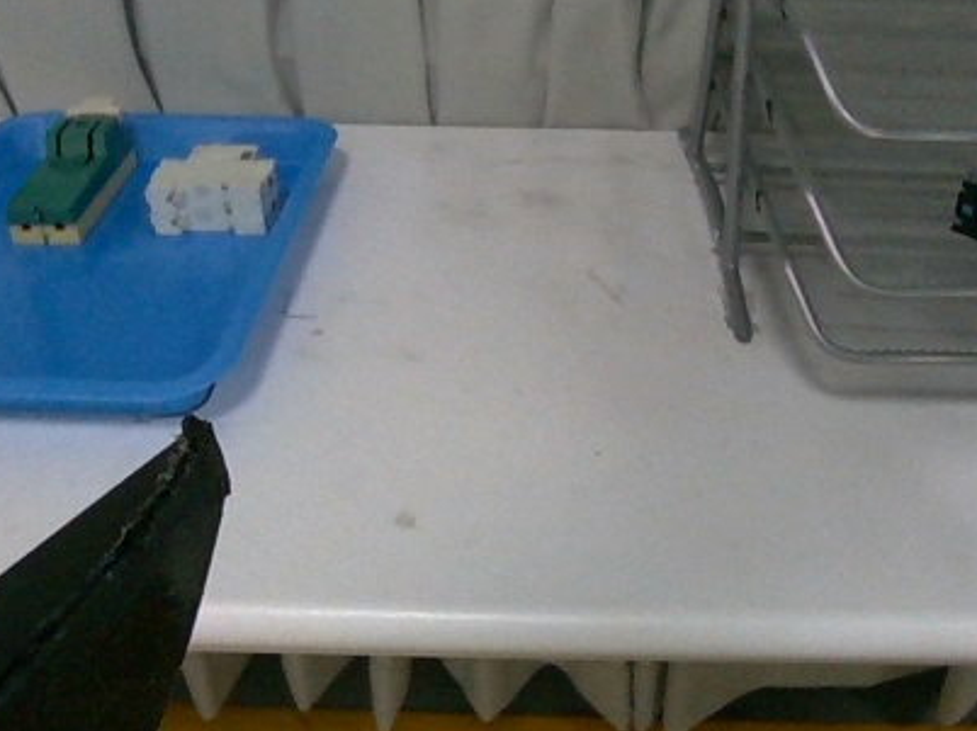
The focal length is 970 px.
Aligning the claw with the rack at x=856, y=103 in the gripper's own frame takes 0.140 meters right and 0.088 meters down.
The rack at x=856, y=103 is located 0.354 meters from the end effector's fingertips.
